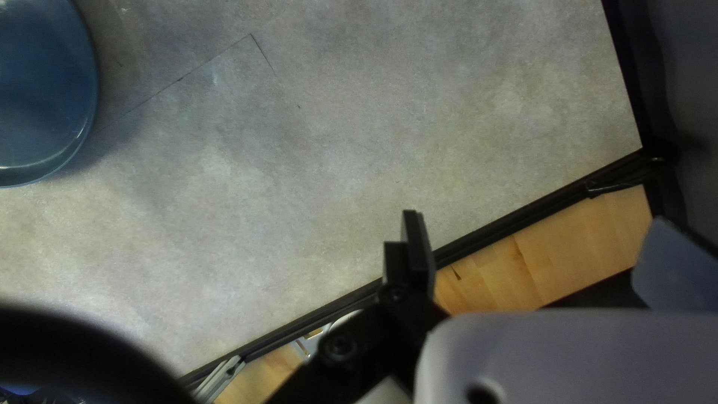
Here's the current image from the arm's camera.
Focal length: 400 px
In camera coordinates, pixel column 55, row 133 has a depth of 40.0 centimeters.
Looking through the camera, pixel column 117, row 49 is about 37.2 centimeters away.
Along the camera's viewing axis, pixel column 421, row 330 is 9.2 centimeters out.
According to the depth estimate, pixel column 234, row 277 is 47.1 centimeters from the camera.
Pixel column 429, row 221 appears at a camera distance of 45.3 centimeters.
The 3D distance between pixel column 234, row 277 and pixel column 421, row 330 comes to 41.6 centimeters.
